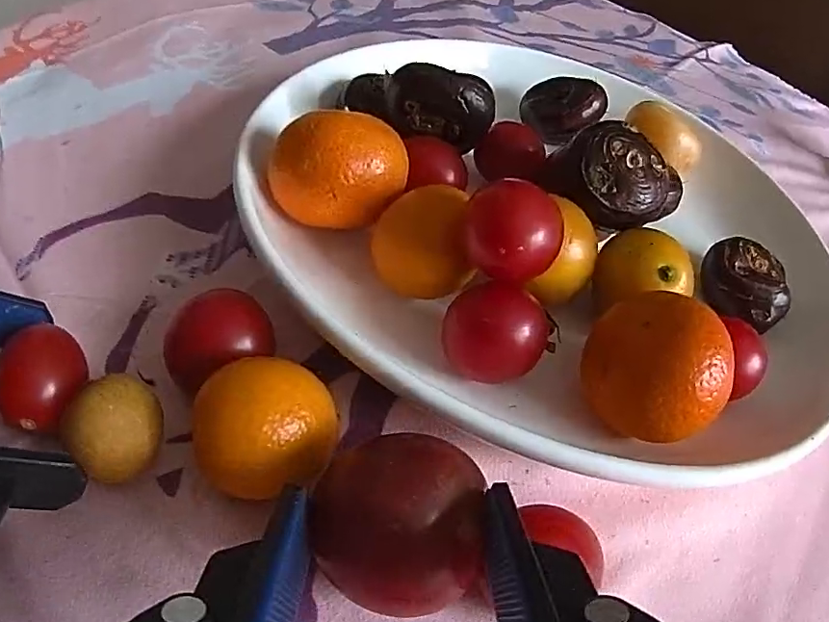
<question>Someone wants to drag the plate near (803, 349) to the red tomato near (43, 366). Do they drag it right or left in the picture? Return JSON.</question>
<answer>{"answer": "left"}</answer>
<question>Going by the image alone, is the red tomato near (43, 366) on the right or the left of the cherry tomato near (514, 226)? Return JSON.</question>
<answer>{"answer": "left"}</answer>
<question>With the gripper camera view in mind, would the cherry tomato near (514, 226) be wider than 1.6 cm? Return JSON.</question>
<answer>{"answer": true}</answer>
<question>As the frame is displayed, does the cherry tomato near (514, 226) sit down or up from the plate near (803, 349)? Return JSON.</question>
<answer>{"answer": "up"}</answer>
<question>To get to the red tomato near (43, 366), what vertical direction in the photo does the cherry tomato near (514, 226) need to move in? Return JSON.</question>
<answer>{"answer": "down"}</answer>
